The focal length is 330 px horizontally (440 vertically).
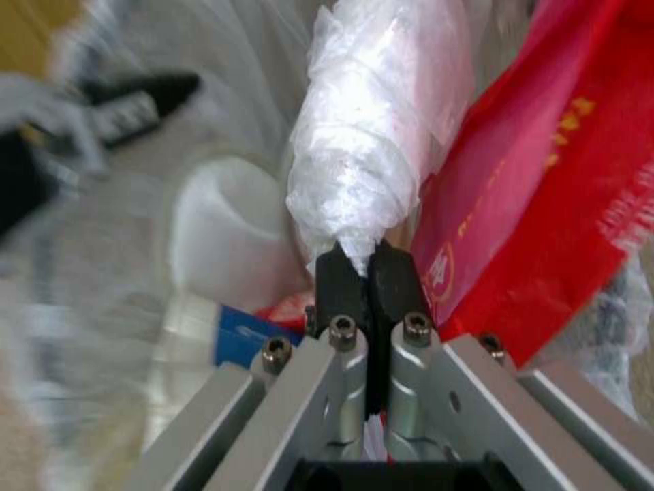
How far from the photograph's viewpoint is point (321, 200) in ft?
0.42

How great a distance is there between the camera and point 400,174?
0.403 feet

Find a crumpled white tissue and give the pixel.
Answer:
(371,146)

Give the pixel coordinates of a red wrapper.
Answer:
[532,197]
